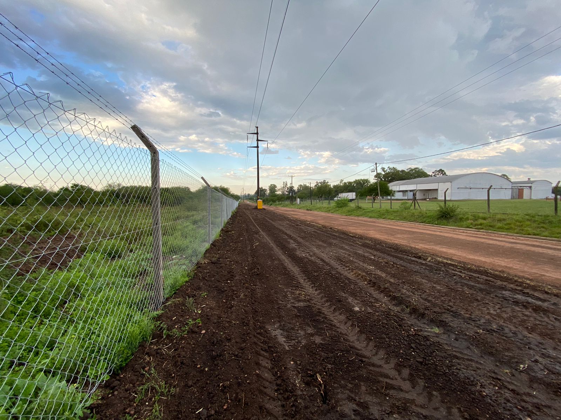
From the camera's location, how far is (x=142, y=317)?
2.58 meters

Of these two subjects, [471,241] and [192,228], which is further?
[471,241]

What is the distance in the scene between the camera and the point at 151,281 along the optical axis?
3.43 meters

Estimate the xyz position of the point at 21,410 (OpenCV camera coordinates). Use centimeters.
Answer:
(-144, 112, 139)

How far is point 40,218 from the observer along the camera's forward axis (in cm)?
148

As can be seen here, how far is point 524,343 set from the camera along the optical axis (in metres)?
2.57

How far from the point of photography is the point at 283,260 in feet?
19.5

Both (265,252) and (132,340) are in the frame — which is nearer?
(132,340)

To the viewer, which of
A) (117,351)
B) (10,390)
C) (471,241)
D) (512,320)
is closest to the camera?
(10,390)

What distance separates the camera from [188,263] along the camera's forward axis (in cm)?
469

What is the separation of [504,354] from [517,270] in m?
3.79

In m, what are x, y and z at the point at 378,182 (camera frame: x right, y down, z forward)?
(11.06, -3.06, 28.03)

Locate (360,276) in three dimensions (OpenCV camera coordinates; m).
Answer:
(1.50, 1.24, 4.64)

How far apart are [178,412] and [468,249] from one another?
8116 mm

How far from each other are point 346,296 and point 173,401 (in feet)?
8.56

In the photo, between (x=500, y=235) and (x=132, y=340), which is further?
(x=500, y=235)

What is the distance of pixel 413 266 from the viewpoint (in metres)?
5.31

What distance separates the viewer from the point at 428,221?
48.2 ft

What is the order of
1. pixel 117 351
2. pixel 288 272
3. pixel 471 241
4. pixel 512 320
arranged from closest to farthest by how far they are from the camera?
pixel 117 351 < pixel 512 320 < pixel 288 272 < pixel 471 241

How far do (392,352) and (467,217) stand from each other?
14.2 meters

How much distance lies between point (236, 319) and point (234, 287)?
1123 millimetres

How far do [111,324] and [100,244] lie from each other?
2836 mm

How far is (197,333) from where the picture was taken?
265 cm
